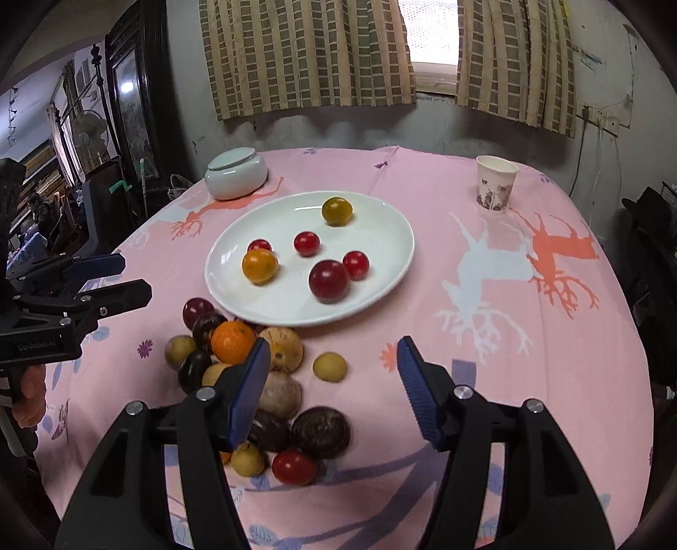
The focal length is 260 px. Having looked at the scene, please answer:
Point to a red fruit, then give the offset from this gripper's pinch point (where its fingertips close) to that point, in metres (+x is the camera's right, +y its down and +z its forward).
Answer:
[293, 466], offset (-0.030, 0.094, 0.013)

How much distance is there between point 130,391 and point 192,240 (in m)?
0.27

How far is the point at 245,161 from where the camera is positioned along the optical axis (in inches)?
18.48

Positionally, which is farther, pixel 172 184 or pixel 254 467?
pixel 172 184

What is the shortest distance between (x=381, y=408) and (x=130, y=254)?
504mm

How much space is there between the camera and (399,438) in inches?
6.64

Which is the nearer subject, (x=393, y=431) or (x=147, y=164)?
(x=393, y=431)

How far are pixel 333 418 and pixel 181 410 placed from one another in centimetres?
13.4

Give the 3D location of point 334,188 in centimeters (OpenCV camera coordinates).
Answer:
(-0.1, -15.9, 45.5)

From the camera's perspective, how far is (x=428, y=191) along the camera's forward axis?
1.376 ft

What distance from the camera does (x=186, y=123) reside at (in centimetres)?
117.1

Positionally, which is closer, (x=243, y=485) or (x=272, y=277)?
(x=243, y=485)

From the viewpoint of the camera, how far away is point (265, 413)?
0.17 metres

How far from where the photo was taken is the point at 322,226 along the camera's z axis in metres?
0.37

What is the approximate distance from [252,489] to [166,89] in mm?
1668

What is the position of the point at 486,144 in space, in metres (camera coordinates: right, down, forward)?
(0.599, -0.521, 0.804)

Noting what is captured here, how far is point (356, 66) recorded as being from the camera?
69.8 centimetres

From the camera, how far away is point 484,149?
82.3 centimetres
